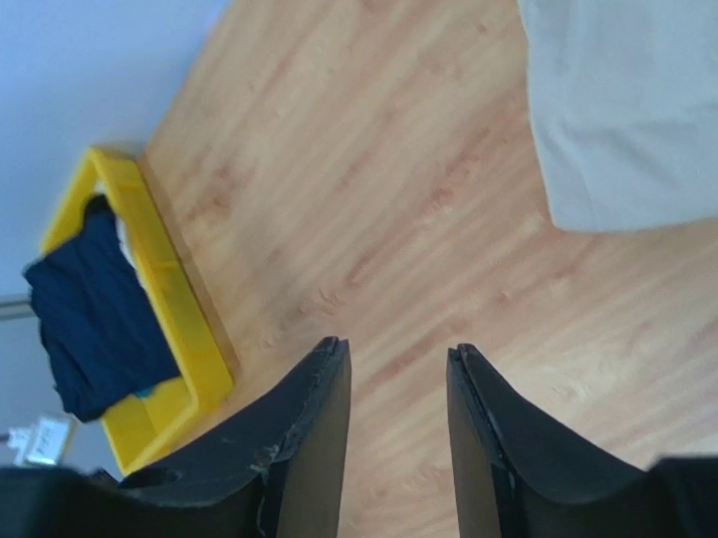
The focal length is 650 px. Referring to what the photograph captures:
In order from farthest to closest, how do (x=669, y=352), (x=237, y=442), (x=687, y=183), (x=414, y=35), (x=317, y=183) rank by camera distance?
(x=317, y=183) > (x=414, y=35) > (x=669, y=352) > (x=687, y=183) > (x=237, y=442)

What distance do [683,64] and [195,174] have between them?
584mm

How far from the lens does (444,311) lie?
55.7cm

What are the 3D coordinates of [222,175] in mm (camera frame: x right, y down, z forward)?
(-157, -109, 762)

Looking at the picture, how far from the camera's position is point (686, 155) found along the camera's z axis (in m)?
0.355

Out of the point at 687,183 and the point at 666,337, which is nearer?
the point at 687,183

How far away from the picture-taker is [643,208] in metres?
0.376

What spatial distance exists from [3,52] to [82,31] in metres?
0.078

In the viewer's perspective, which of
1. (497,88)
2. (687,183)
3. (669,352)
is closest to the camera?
(687,183)

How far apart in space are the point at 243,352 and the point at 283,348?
7.7 cm

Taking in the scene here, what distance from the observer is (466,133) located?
52.4cm

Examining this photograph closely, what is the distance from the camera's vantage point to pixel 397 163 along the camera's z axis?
57.7cm

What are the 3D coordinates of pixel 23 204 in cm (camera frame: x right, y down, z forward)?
(-44.5, -8.6, 88.6)

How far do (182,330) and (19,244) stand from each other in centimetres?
35.7

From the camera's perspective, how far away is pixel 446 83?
0.532m

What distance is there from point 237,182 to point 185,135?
12.0 cm

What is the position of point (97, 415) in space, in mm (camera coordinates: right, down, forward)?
(-346, 195, 878)

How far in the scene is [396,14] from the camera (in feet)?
1.841

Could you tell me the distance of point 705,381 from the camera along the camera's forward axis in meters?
0.412

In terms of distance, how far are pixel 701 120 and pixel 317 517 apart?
34.3cm

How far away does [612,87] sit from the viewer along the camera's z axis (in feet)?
1.238

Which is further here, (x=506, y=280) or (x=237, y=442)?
(x=506, y=280)
